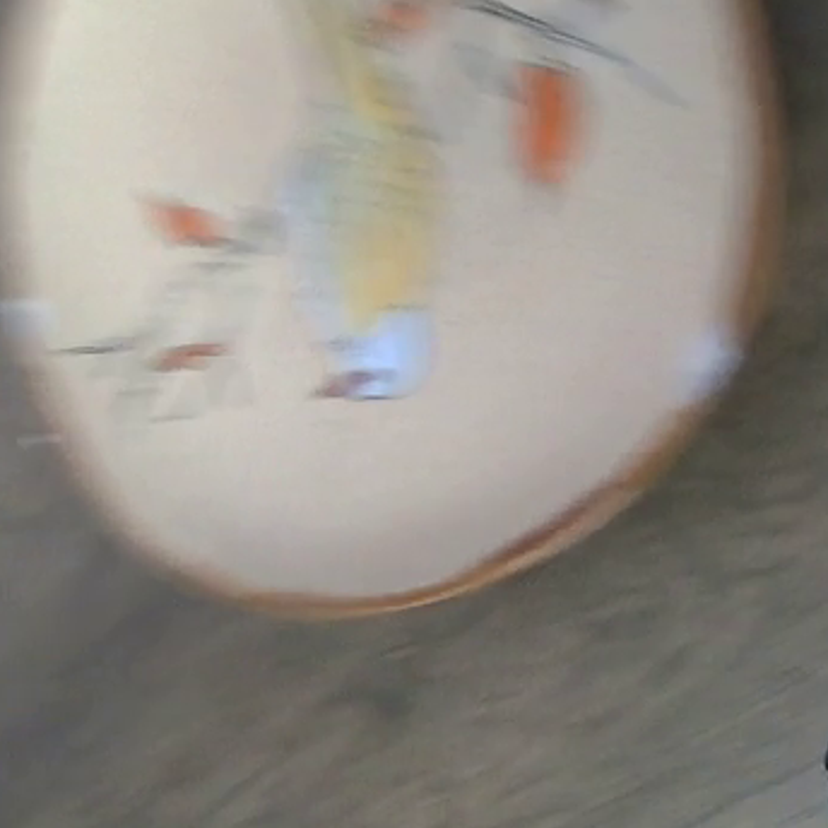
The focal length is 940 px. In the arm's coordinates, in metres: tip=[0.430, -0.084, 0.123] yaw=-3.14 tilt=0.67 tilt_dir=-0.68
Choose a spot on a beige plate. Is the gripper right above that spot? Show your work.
Beige plate: at (383, 155)
Where the gripper would land: (688, 573)
Error right in the picture ~ -0.061 m
Error up in the picture ~ 0.086 m
Picture right, in the arm's axes = (cos(yaw), sin(yaw)) = (cos(-3.14), sin(-3.14)) = (-1.000, -0.002)
Picture up, in the arm's axes = (-sin(yaw), cos(yaw)) = (0.002, -1.000)
Move = error right * picture right + error up * picture up = -0.061 * (-1.000, -0.002) + 0.086 * (0.002, -1.000) = (0.061, -0.086) m
New position = tip + move = (0.430, -0.084) + (0.061, -0.086) = (0.491, -0.170) m
Distance to move = sqrt(0.061**2 + (-0.086)**2) = 0.105 m
Lined up (within 0.02 m)? 0.105 >= 0.02, so no
